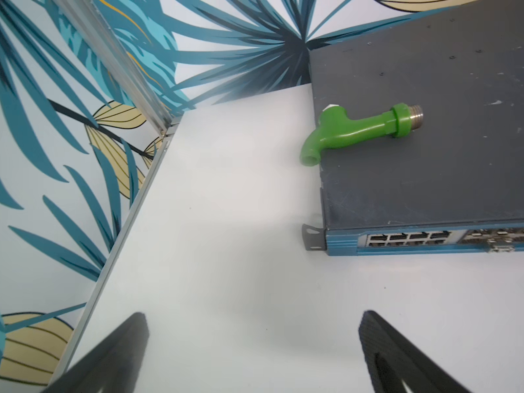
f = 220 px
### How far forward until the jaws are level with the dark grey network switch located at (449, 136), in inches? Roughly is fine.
5 in

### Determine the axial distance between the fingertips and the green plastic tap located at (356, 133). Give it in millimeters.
142 mm

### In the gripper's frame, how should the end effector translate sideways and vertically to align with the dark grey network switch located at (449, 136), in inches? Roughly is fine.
right 7 in, then up 2 in

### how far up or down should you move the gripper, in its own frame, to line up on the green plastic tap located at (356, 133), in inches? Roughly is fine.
up 2 in

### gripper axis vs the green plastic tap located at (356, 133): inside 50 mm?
no

